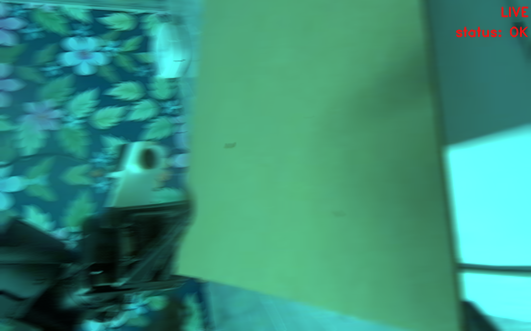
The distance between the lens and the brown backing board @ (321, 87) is 14.4 cm.
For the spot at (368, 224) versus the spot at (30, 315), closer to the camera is the spot at (368, 224).
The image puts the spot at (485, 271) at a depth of 18.4 cm.
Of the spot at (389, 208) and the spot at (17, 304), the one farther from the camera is the spot at (17, 304).
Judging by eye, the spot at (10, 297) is 36.7 cm from the camera.
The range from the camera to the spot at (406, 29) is 10.3 cm.
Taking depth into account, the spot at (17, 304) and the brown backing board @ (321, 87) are 36.1 cm apart.
